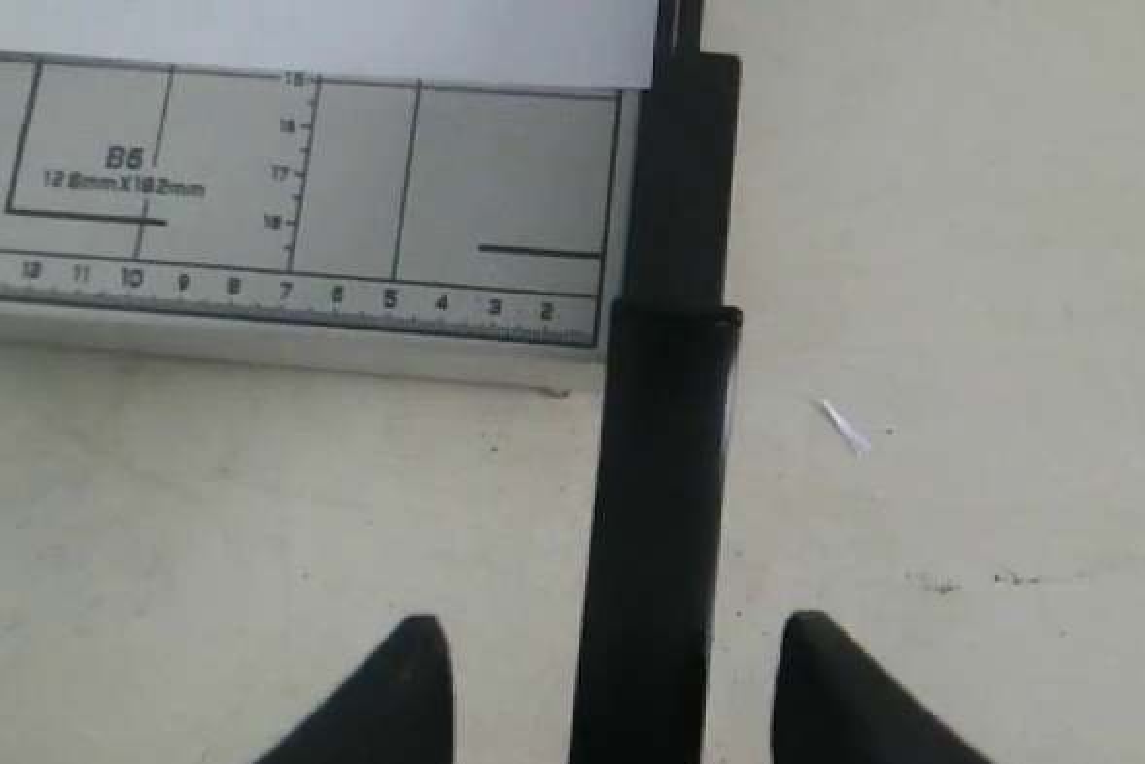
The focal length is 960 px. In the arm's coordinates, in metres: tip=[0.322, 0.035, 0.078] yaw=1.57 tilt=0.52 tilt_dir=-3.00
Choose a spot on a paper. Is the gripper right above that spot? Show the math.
Paper: pixel (555, 43)
Spot straight below the gripper: (613, 678)
Error right in the image ≈ -0.018 m
Error up in the image ≈ 0.119 m
Image right, in the arm's axes = (cos(yaw), sin(yaw)) = (cos(1.57), sin(1.57)) = (0.001, 1.000)
Image up, in the arm's axes = (-sin(yaw), cos(yaw)) = (-1.000, 0.001)
Move = error right × image right + error up × image up = -0.018 × (0.001, 1.000) + 0.119 × (-1.000, 0.001) = (-0.119, -0.018) m
New position = tip + move = (0.322, 0.035) + (-0.119, -0.018) = (0.203, 0.017) m
Distance to move = √((-0.119)² + (-0.018)²) = 0.120 m
Lined up (within 0.02 m)? 0.120 ≥ 0.02, so no
